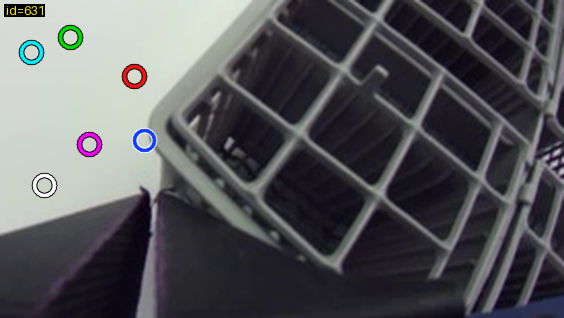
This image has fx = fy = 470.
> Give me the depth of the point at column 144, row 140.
About 0.202 meters.
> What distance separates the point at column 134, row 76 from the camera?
About 0.209 meters.
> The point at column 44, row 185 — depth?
About 0.184 meters.
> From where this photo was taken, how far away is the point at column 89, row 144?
About 0.195 meters.
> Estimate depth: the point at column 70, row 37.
About 0.205 meters.
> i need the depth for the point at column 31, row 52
About 0.198 meters.
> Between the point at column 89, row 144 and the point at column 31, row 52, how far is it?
About 0.057 meters.
